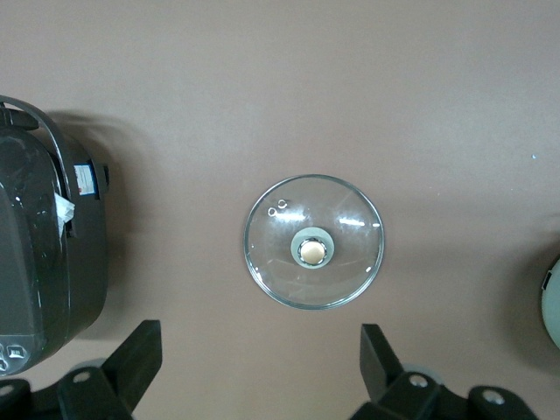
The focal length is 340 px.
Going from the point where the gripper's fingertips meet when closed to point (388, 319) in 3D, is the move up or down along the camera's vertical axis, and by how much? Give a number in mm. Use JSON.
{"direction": "down", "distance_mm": 126}

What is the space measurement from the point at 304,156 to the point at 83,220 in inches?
13.84

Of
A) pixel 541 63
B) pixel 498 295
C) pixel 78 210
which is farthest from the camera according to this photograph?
pixel 498 295

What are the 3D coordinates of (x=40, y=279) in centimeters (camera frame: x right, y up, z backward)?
(-31.2, -8.5, -43.2)

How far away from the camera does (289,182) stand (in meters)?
0.58

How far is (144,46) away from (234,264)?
39.7 centimetres

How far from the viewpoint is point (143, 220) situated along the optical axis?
0.60 metres

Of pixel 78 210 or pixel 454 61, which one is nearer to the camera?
pixel 78 210

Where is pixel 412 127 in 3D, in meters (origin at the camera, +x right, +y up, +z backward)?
(0.212, 0.141, -0.551)

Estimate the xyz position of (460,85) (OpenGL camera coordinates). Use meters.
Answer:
(0.284, 0.205, -0.538)

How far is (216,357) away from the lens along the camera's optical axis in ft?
2.07

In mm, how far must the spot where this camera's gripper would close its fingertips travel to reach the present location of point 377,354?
62

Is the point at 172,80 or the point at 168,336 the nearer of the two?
the point at 172,80

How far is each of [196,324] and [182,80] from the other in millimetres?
431

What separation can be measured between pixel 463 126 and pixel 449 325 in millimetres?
343

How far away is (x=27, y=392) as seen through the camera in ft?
0.33

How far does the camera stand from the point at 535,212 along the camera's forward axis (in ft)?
1.83

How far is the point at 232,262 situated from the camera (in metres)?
0.60

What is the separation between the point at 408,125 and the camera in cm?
55.1

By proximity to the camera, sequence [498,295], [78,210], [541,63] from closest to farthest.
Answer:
1. [78,210]
2. [541,63]
3. [498,295]

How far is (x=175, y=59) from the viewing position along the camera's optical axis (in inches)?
21.93

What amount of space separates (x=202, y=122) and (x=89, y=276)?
0.991 feet

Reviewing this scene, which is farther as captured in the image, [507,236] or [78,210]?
[507,236]

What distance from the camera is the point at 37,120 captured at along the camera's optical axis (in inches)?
18.31

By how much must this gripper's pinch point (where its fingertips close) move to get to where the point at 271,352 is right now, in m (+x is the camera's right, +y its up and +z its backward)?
(-0.010, -0.193, -0.459)

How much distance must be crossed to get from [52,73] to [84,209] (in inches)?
10.44

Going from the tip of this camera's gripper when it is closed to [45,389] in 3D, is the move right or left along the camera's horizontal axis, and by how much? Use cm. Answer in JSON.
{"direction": "left", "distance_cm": 6.5}
